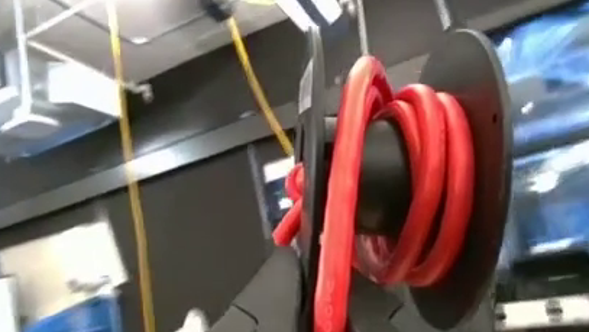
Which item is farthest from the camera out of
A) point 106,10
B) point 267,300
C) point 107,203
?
point 107,203

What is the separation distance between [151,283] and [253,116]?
163.5 centimetres

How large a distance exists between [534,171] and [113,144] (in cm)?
336.1

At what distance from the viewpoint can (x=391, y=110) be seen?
11.7 cm

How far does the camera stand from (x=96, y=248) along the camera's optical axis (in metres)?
4.019

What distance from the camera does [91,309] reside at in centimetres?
395.8

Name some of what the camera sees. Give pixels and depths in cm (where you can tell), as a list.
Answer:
- black spool [488,183]: 10.4 cm
- red cord [407,168]

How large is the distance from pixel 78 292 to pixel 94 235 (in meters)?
0.537

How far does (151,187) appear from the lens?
3.946 m

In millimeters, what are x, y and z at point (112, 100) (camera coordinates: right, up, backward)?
(-1561, 557, -3895)

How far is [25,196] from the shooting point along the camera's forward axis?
4.390 meters

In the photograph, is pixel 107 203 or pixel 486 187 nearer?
pixel 486 187

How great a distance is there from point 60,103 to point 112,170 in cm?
85.4

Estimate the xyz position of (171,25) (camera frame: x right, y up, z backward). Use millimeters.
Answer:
(-966, 1094, -3625)

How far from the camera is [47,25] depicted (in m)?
3.201

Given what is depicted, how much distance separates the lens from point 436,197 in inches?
4.24

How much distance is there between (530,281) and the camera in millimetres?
213
